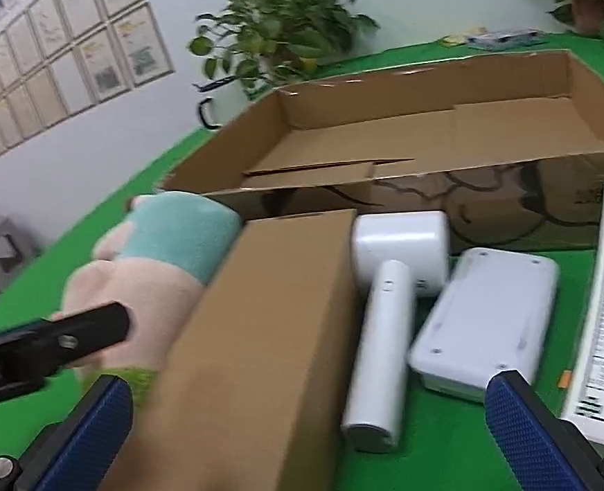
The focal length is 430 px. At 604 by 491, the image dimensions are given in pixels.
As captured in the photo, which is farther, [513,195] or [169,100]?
[169,100]

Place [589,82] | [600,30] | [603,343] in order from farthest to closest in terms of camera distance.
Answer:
[600,30] → [589,82] → [603,343]

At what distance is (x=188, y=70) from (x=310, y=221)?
136.7 centimetres

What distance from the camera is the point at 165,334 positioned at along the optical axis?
228mm

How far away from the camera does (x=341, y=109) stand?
0.587m

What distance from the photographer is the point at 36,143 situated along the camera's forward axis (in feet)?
6.463

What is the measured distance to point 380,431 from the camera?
0.168m

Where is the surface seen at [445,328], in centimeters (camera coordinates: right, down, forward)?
(7.6, 4.4, 21.4)

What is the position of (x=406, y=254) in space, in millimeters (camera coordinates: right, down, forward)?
(62, 5, 250)

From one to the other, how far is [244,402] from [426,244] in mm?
142

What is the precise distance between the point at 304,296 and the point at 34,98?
2.243 metres

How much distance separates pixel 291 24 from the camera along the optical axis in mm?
1006

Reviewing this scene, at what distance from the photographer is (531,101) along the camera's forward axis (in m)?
0.479

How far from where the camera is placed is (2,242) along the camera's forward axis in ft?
8.033

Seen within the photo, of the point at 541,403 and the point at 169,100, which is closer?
the point at 541,403

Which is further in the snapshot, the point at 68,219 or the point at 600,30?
the point at 68,219

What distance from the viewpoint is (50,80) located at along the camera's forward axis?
1693 millimetres

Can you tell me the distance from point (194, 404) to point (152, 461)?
0.033m

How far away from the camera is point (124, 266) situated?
242 millimetres

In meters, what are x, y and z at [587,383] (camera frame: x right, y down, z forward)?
(0.099, 0.048, 0.119)

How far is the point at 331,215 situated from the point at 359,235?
2.9 centimetres

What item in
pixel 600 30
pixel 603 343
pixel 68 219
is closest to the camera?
pixel 603 343

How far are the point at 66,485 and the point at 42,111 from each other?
2.305 m
